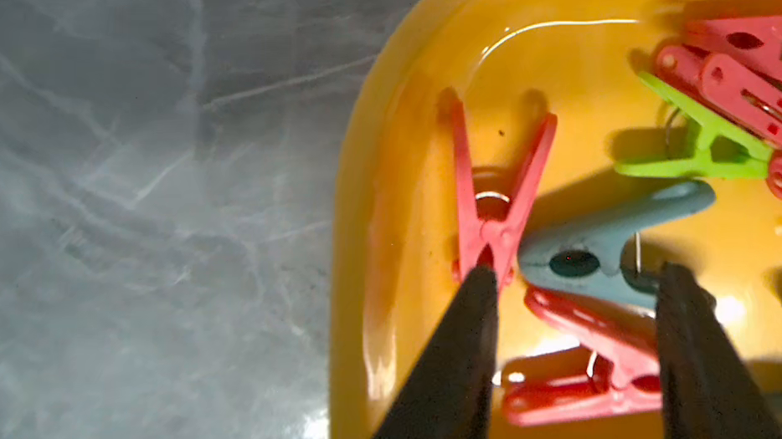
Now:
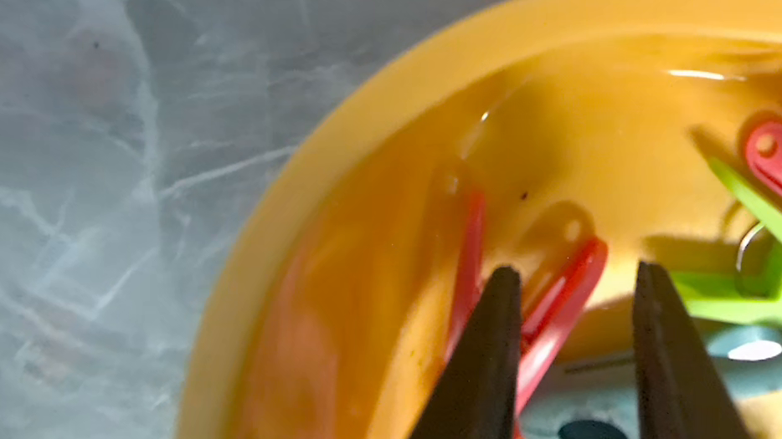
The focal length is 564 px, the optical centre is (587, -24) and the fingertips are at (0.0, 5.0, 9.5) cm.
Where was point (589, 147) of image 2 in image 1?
[557, 66]
